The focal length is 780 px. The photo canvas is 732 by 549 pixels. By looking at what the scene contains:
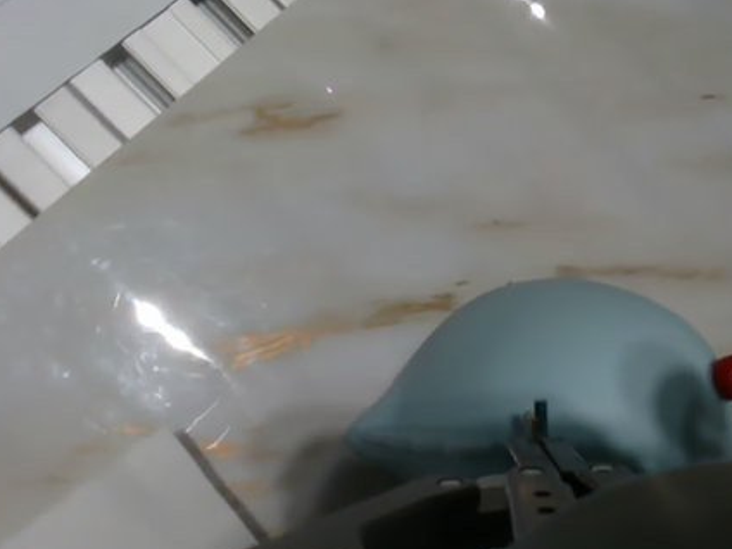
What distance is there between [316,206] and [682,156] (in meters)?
0.178

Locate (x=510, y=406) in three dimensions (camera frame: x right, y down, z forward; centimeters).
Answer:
(4.5, 4.1, 23.9)

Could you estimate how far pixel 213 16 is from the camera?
0.341 metres

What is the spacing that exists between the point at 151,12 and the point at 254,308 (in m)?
0.133

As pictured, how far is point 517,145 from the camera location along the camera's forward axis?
0.354m

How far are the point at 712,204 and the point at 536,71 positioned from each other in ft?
0.347

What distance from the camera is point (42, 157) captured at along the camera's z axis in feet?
1.054

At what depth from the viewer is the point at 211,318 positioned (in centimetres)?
32.1

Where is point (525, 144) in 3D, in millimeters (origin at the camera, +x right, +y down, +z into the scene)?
(73, -60, 355)

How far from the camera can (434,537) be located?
5.13 inches

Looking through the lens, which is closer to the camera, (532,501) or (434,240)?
(532,501)

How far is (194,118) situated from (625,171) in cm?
19.7

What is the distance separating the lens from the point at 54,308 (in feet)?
1.023

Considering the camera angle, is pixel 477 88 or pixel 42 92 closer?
pixel 42 92

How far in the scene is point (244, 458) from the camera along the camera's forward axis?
0.315 metres

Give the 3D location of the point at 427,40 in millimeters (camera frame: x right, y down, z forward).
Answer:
(28, -106, 354)

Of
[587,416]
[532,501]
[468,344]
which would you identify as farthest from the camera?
[468,344]

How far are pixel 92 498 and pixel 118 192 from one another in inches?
4.86

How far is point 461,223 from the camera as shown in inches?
13.55

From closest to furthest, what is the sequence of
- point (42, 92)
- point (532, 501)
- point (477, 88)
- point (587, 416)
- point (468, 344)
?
point (532, 501), point (587, 416), point (468, 344), point (42, 92), point (477, 88)

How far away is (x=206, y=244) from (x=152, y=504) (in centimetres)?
10.8

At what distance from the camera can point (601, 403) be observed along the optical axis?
0.757 feet

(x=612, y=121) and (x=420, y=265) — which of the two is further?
(x=612, y=121)
